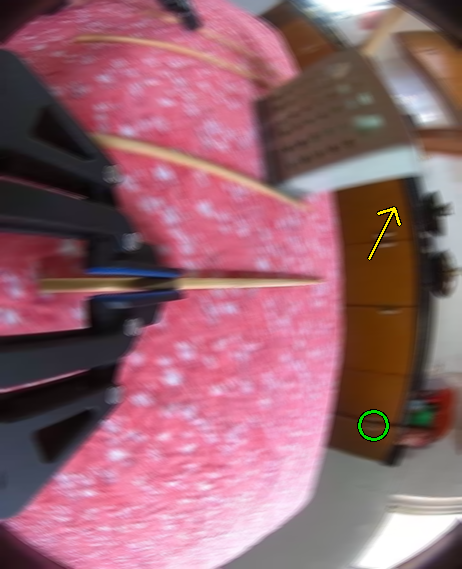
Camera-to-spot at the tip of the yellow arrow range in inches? 37
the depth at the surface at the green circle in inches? 40
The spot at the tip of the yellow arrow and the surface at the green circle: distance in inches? 54
